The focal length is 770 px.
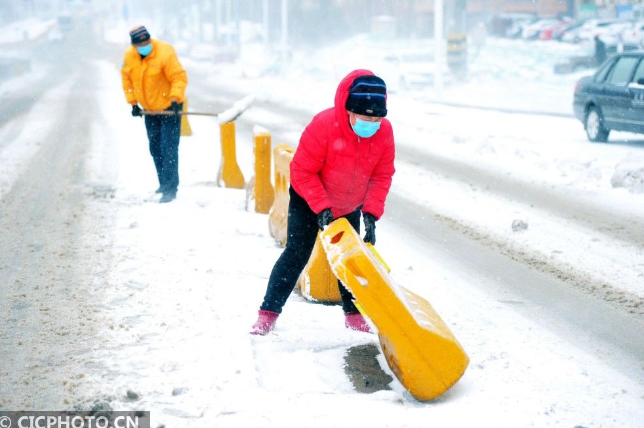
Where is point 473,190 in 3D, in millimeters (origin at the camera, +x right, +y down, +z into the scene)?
(1862, -290, 9422)

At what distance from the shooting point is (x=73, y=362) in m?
4.08

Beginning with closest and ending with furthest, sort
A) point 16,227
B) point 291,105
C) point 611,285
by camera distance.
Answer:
point 611,285
point 16,227
point 291,105

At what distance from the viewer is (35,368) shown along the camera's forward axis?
4.03 meters

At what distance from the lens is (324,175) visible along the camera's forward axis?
4.21 m

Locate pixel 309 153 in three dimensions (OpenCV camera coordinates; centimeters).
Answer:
(-7, -32, 411)

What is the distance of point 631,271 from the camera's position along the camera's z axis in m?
5.94

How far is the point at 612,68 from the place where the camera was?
13.7 metres

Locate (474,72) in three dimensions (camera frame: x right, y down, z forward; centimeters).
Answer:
(728, -676, 3670)

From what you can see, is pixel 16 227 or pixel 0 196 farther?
pixel 0 196

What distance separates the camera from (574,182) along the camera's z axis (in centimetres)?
977

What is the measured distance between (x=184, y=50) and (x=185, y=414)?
64.9 meters

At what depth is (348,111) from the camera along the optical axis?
400 centimetres

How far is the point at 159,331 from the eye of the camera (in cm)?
452

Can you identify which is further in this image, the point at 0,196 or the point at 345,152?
the point at 0,196

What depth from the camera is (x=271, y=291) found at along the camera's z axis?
449 centimetres

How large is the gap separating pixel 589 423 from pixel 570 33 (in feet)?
144

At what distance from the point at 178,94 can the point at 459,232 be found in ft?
10.4

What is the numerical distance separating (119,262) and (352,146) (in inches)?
107

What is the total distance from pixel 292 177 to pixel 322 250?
44.6 inches

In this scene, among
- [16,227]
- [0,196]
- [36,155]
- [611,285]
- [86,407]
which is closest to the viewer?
[86,407]

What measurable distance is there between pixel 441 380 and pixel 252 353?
1.08 meters
